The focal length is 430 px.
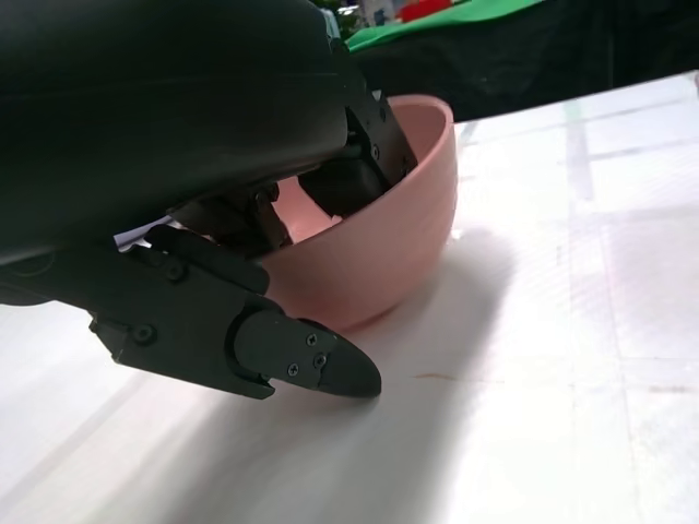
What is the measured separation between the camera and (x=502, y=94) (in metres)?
0.682

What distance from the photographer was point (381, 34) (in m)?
0.734

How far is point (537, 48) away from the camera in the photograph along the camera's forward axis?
2.135 ft

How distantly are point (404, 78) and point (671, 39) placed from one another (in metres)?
0.381

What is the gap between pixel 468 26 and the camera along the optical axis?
677 millimetres

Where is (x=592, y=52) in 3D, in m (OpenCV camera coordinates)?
(0.351, -0.310, 0.636)

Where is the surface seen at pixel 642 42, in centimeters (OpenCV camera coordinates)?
(40.8, -31.2, 60.8)

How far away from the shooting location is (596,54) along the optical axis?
0.634 meters

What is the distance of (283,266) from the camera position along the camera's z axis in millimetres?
129

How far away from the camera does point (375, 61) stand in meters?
0.746

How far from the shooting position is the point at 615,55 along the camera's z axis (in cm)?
62.5

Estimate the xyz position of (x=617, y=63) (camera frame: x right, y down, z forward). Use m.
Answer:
(0.384, -0.291, 0.628)

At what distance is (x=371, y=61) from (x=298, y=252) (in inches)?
28.07

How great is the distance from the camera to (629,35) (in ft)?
1.997
